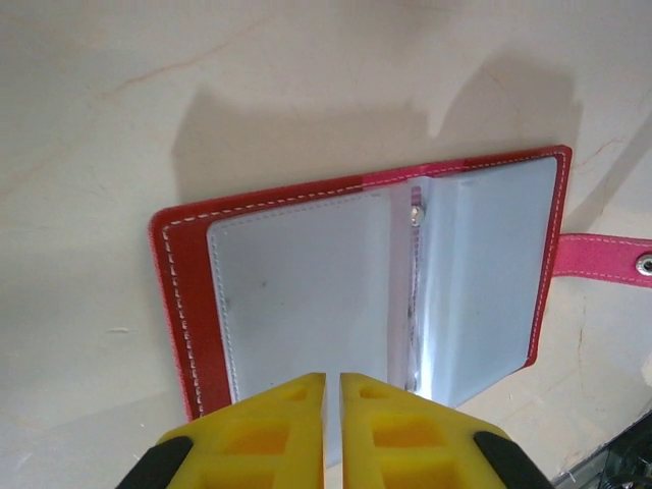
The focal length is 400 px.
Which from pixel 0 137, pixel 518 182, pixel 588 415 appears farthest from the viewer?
pixel 588 415

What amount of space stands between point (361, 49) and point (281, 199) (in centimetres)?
4.5

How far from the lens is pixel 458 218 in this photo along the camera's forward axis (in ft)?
0.431

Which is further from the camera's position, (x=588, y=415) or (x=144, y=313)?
(x=588, y=415)

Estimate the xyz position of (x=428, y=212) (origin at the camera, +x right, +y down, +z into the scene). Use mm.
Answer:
(32, -10, 125)

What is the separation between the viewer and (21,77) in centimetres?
7.4

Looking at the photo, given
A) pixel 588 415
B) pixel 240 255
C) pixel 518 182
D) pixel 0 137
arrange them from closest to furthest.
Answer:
1. pixel 0 137
2. pixel 240 255
3. pixel 518 182
4. pixel 588 415

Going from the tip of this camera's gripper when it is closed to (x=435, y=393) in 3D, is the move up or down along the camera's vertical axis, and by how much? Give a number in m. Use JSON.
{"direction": "down", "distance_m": 0.024}

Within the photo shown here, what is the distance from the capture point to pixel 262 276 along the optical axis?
4.03 inches

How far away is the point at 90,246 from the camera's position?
0.288 feet

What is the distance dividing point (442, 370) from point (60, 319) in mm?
127

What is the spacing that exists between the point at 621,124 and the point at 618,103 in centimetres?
1.1

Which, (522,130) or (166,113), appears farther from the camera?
(522,130)

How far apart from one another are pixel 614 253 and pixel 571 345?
72mm

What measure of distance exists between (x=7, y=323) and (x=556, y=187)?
0.592 feet

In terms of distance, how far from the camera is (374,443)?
6.3 centimetres

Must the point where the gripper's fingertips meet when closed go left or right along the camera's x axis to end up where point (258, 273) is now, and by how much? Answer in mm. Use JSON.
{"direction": "left", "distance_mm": 19}

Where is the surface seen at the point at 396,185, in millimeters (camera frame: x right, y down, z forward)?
(21, -17, 119)

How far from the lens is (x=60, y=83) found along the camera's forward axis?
0.077 meters

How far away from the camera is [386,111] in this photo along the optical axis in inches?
4.54

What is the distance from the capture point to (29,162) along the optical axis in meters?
0.078

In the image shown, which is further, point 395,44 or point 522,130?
point 522,130

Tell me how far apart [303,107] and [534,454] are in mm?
255

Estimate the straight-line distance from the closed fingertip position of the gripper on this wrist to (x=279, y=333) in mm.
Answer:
24

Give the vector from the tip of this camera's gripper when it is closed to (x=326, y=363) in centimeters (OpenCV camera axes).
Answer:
(-0.2, 0.2, 2.9)

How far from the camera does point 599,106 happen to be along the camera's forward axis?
0.544ft

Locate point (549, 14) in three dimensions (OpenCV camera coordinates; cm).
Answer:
(7.6, -7.8, 13.6)
